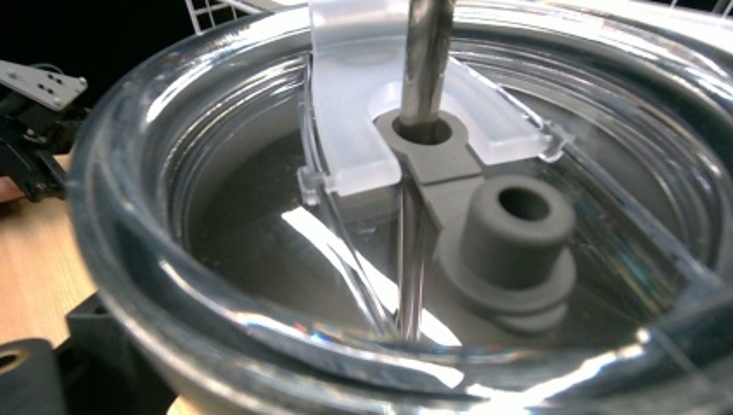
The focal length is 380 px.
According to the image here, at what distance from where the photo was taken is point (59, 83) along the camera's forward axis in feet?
1.18

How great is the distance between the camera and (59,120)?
36.9 centimetres

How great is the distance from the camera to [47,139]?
1.199 feet

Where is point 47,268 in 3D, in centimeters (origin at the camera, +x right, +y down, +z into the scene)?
(-30.3, 5.9, 35.5)

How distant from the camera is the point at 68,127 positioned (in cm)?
38.1

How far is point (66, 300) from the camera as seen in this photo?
1.086ft

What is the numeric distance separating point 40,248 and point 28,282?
0.138 ft

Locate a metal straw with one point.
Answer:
(424, 70)

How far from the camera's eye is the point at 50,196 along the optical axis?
1.205ft

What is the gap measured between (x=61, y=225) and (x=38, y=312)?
0.11 m

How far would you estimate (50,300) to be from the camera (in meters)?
0.33

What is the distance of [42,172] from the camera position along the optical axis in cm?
35.9

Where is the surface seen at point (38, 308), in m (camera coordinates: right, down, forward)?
(-0.286, 0.089, 0.326)
